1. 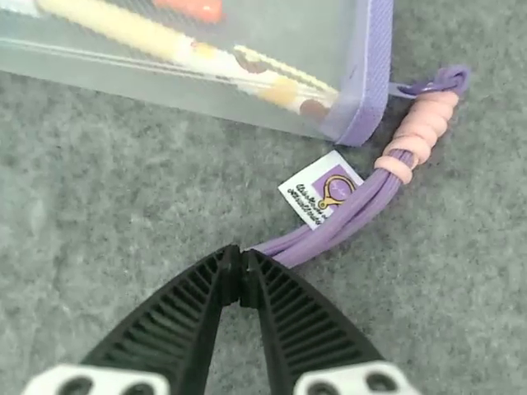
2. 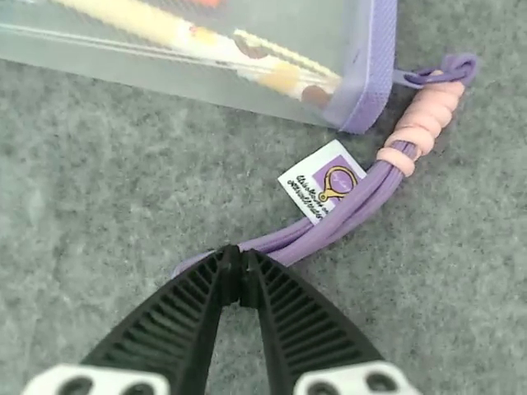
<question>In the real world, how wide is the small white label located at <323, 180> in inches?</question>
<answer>1.2 in</answer>
